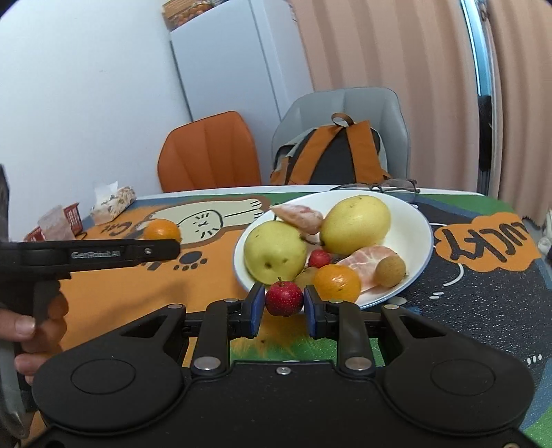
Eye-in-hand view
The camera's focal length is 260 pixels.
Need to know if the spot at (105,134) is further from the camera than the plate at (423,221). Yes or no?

Yes.

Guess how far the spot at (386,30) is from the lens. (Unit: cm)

96.9 centimeters.

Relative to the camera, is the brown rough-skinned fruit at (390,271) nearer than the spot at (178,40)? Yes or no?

Yes.

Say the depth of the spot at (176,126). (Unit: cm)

114.3 centimeters.

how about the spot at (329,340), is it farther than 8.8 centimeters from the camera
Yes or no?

Yes.

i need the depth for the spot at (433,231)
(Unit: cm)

28.2 centimeters.

